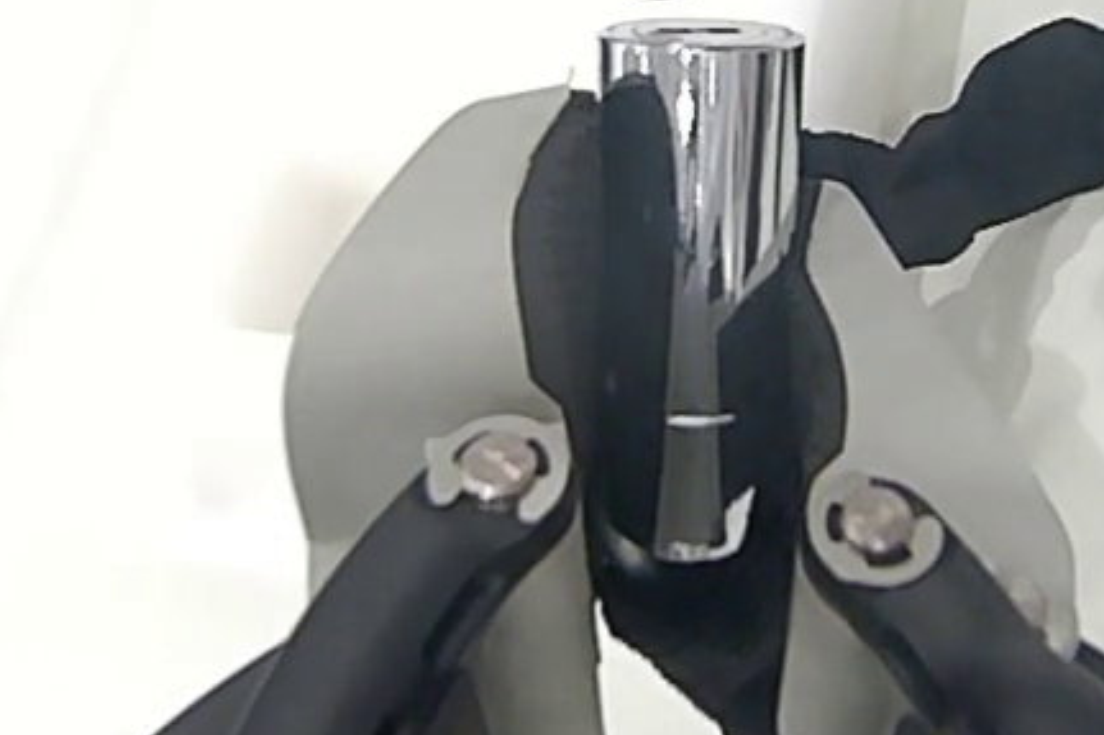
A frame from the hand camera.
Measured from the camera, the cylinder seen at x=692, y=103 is 111 mm away.
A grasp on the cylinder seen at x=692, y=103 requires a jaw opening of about 15 mm.
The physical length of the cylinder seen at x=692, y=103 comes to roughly 48 mm.
